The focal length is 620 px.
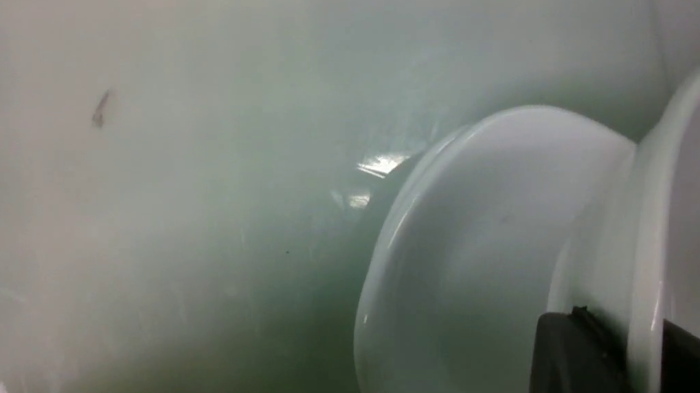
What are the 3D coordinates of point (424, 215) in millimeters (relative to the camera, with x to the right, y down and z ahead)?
(25, 6, 205)

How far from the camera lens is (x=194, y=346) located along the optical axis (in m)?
0.212

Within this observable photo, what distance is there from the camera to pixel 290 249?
223 millimetres

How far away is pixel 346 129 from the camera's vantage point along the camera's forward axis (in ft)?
0.772

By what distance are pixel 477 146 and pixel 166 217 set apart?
0.109 metres

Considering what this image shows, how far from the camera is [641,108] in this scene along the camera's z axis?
259 millimetres

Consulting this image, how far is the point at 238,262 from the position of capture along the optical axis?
22.0 cm

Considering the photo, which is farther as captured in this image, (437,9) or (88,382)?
(437,9)

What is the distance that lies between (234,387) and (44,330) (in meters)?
0.064

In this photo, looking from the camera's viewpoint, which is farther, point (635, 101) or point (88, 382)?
point (635, 101)

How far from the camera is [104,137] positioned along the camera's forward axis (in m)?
0.220

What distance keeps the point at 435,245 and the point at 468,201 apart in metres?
0.019

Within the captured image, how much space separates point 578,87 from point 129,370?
202 millimetres

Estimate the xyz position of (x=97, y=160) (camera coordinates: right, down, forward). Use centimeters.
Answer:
(-8.7, -1.2, 21.8)

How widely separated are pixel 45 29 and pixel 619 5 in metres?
0.228

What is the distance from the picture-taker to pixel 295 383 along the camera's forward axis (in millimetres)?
215

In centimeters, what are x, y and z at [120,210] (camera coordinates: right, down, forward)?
(-7.9, 0.5, 21.6)

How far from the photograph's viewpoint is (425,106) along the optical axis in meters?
0.243

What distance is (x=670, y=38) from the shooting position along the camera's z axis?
259 millimetres

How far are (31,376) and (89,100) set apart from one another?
0.094 metres
